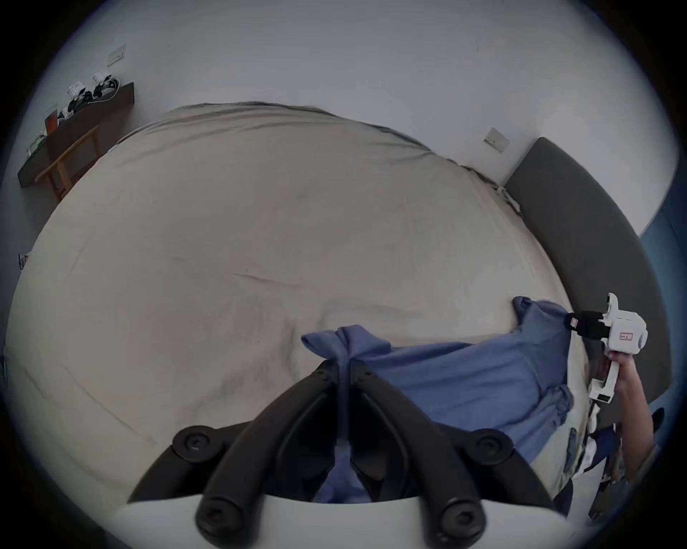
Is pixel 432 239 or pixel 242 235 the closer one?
pixel 242 235

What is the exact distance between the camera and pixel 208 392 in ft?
0.494

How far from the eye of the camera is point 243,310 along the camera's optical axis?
8.21 inches

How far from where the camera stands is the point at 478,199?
651 millimetres

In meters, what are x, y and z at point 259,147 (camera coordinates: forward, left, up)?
(0.411, 0.208, 0.318)

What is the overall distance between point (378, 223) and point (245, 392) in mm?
328

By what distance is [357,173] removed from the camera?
0.444m

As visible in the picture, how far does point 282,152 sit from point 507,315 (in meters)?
0.630

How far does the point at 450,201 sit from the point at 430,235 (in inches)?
9.60

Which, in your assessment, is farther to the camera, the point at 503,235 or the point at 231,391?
the point at 503,235

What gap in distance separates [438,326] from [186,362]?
324mm

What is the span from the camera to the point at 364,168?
0.471 meters

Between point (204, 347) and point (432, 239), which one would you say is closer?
point (204, 347)

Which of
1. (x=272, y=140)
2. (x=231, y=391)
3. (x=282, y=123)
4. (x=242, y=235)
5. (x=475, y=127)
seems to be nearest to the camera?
(x=231, y=391)

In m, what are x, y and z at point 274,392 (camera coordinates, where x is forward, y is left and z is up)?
(0.173, 0.069, -0.117)

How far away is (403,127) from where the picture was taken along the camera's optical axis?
30.81 inches

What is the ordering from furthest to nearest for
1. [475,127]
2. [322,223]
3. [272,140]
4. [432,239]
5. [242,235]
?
[475,127] → [272,140] → [432,239] → [322,223] → [242,235]

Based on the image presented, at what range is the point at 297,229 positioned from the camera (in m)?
0.295

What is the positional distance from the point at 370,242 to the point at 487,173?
119.2 cm

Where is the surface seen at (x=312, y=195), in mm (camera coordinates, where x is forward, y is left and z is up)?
(349, 57, 145)

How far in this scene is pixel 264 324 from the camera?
0.682ft

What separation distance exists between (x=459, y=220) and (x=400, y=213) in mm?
212

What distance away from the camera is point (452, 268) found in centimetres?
35.4
